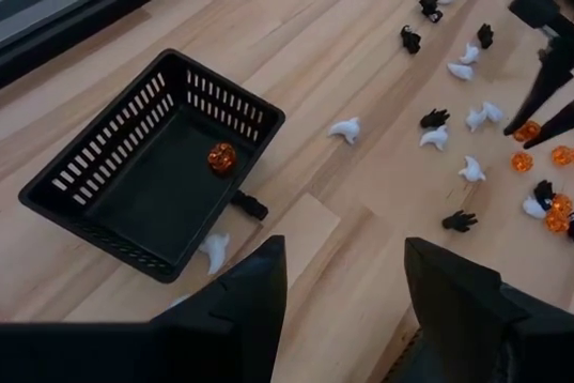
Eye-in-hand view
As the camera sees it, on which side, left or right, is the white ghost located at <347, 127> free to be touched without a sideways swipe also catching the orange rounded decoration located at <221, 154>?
right
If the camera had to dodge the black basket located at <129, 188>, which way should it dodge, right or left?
right
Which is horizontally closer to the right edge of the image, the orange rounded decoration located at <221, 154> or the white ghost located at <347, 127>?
the white ghost
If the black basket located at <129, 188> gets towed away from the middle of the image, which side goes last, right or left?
right
